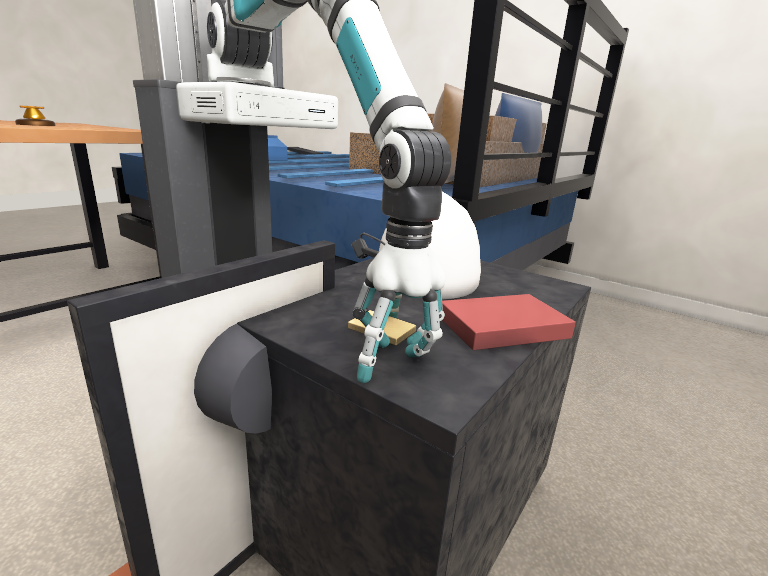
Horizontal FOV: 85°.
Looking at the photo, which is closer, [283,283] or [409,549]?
[409,549]

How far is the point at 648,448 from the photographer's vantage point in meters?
1.24

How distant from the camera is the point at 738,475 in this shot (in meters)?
1.16

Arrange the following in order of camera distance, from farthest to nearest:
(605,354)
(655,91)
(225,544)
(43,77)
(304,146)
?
(43,77)
(304,146)
(655,91)
(605,354)
(225,544)

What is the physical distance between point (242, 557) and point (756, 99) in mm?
2615

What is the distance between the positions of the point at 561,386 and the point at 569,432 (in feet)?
1.51

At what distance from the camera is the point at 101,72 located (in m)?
4.60

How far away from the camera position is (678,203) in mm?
2146

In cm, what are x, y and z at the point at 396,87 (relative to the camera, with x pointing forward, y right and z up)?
(49.5, 1.5, 23.8)

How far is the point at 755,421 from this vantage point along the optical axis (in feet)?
4.58

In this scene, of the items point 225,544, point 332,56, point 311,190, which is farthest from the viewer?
point 332,56

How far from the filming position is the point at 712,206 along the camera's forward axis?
2.07 meters

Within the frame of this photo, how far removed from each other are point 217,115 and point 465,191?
24.37 inches

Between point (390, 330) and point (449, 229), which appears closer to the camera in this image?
point (390, 330)

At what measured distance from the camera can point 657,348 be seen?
1.86m

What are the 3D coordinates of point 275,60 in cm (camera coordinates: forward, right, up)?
(111.9, -29.2, 61.1)

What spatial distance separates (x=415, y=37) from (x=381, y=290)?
9.240ft

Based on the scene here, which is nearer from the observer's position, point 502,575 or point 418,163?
point 418,163

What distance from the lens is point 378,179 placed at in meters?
1.63

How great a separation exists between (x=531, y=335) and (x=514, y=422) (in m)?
0.14

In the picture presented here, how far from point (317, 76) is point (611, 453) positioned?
3298 mm

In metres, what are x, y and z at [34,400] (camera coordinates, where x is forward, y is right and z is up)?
(1.290, -1.082, -0.348)

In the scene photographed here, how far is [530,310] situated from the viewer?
68.6 centimetres
